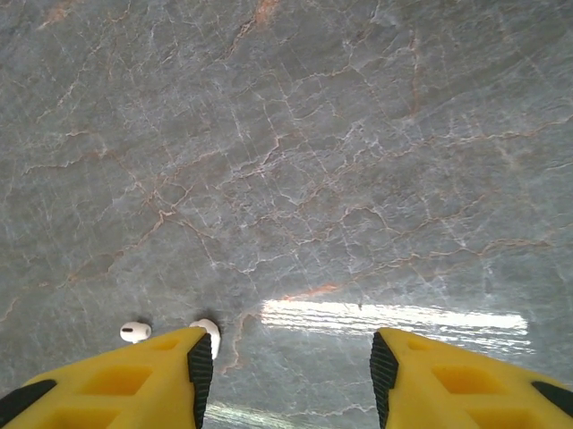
[request] Would you say the white earbud @ (x=134, y=332) is left or right of the gripper? Use a full sentence.
[reply] To grasp the white earbud @ (x=134, y=332), the jaws have to slide left.
[request] How far is the white earbud @ (x=134, y=332) beyond where the jaws currently end, along the gripper axis? Use a full sentence.
[reply] Along the gripper's pointing direction, the white earbud @ (x=134, y=332) lies ahead of the fingertips by 136 millimetres.
